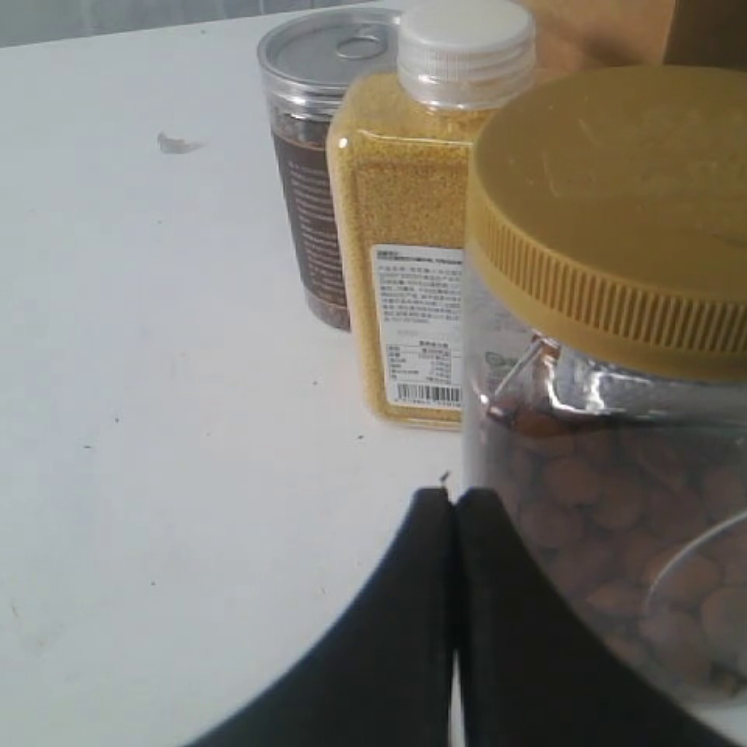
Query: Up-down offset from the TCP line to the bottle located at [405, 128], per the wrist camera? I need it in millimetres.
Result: Up 51 millimeters.
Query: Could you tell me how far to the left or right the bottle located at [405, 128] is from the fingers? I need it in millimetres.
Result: Left 13 millimeters.
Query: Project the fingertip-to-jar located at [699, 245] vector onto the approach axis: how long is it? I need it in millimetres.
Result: 29 millimeters.
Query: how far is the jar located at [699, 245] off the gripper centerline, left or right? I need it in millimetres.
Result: Right 42 millimeters.
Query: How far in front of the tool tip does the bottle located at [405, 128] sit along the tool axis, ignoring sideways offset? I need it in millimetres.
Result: 128 millimeters.
